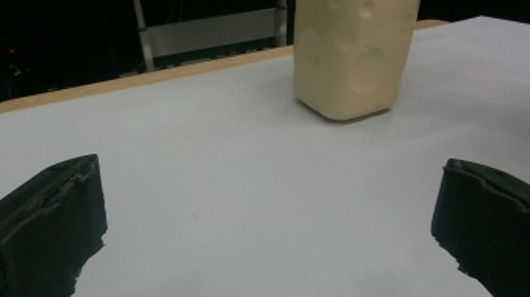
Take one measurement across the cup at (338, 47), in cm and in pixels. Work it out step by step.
True size: about 9.7 cm
Opposite edges: (294, 45), (406, 51)
Size in pixels = sqrt((406 - 294)^2 + (51 - 45)^2) = 112 px
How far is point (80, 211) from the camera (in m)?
0.079
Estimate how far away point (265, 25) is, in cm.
182.2
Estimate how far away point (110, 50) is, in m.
1.555
